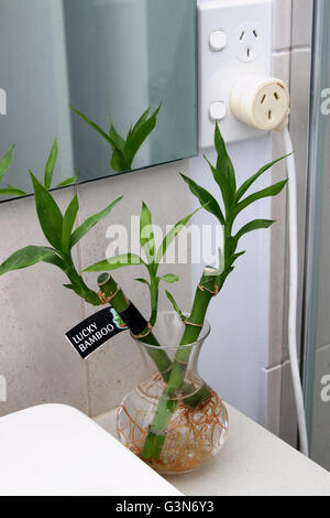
Depth reading at the black plant label tag? Reply in plain English.

Somewhere near 0.799 m.

distance from camera to the white plug in socket located at [261, 103]? Reply in plain English.

Looks like 0.845 m.

What's the depth of the spot at pixel [29, 206] in this frame? Reply in plain English.

0.786 m or so.

How far into the scene is the clear glass vase, counting from the camera? Reply in plain English.

About 0.787 m from the camera.

How far away from the viewer does the spot at pixel [205, 147] sit? Reply in plain English.

The spot at pixel [205, 147] sits about 0.864 m away.

Depth ordering question: the lucky bamboo plant located at [208, 277] in front of the electrical cord relative to the camera?

Yes.

dist the clear glass vase located at [175, 408] to the electrical cord located at [294, 293]? Reply in plain English.

Just about 0.191 m.

In this image, is the spot at pixel [11, 161] over 1.6 m away from the camera?

No.

